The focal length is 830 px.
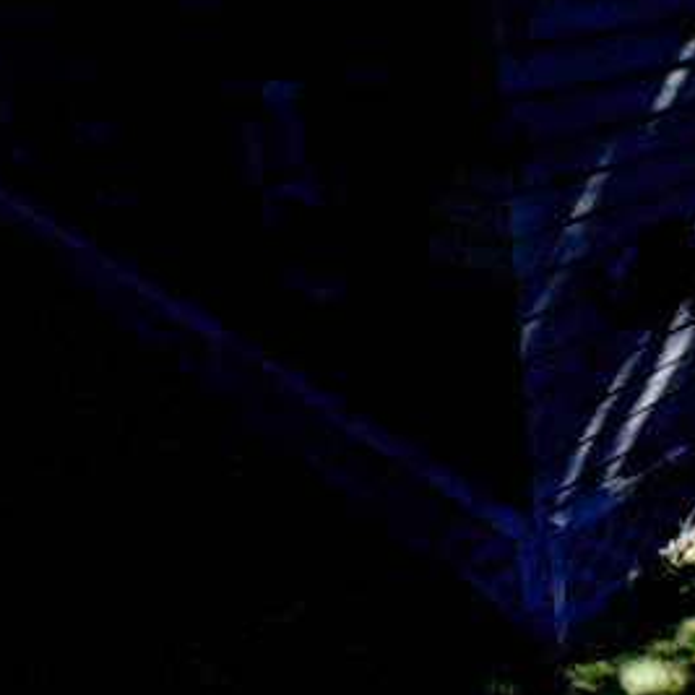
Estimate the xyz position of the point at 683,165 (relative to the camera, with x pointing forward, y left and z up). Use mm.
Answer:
(4722, -2023, 1096)

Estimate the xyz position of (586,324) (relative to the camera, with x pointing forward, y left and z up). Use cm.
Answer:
(466, -141, 14)

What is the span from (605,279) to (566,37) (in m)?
1.35

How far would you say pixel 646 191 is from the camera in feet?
15.2

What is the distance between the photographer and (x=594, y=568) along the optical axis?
6007 millimetres

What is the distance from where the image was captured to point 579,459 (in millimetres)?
4950

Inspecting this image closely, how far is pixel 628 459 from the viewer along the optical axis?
5.21 metres

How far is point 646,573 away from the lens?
5753mm

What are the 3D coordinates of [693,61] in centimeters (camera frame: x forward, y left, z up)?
(453, -200, 165)

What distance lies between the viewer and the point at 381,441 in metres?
6.19

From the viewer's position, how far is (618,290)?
4.72m

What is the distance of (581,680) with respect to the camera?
508 centimetres

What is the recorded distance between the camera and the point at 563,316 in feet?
14.9
